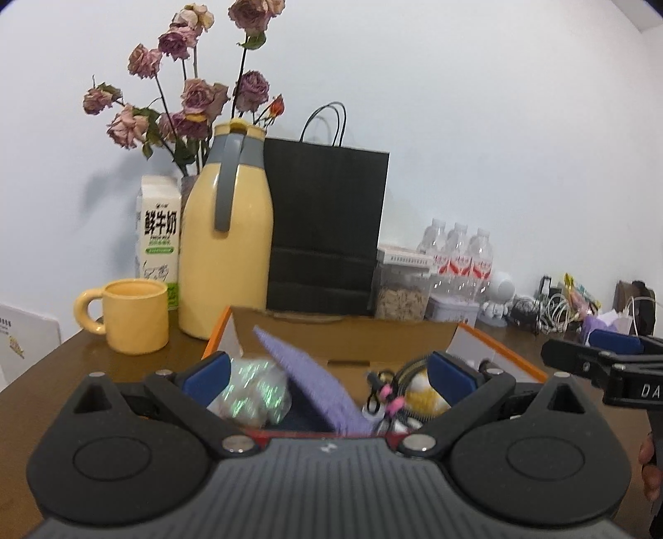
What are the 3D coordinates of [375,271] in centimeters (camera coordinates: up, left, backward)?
(1.0, -8.6, -57.8)

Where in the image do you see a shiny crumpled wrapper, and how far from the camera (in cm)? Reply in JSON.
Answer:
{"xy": [253, 392], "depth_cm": 21.3}

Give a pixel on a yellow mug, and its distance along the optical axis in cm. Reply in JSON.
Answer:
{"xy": [133, 317], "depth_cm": 31.9}

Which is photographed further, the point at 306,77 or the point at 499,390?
the point at 306,77

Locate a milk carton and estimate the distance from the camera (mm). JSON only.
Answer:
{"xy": [160, 236], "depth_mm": 460}

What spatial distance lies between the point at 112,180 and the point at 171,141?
0.21 m

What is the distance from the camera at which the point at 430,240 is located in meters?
0.67

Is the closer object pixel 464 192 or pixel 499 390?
pixel 499 390

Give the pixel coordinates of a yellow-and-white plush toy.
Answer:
(423, 392)

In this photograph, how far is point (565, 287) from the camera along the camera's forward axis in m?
0.73

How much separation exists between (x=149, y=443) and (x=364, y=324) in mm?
355

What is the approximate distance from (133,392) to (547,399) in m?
0.13

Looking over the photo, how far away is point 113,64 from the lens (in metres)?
0.50

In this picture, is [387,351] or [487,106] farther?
[487,106]

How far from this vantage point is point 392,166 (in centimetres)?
64.8

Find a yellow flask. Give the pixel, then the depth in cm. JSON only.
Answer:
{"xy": [228, 248], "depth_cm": 39.2}

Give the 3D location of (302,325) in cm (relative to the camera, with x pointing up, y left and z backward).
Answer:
(-6.0, 3.3, -38.1)

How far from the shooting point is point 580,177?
2.303ft

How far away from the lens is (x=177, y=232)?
47.9 centimetres

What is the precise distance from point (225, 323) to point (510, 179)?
2.479 feet

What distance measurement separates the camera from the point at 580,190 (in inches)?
27.97

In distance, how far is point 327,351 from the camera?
396 millimetres

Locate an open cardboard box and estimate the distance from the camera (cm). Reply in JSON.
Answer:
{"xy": [344, 332], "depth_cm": 39.3}
